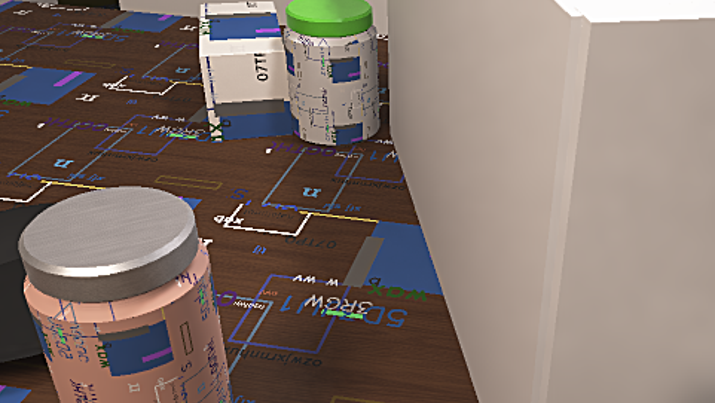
### How far off is the jar located at x=332, y=70 from the box located at x=244, y=70?
3.1 inches.

### Estimate the distance that separates point x=485, y=359 and point x=541, y=155.
6.1 inches.

### What's the 3D distance point x=358, y=127 to point x=33, y=243?
15.8 inches.

### which one is more distant point x=422, y=231 or the box located at x=244, y=70
The box located at x=244, y=70.

### the depth at point x=358, y=127?
26.8 inches.

### Which is nearer to us in this shot, the jar located at x=332, y=70 or point x=586, y=6?
Point x=586, y=6.

### what is distance of point x=485, y=359 to the camera
15.7 inches.

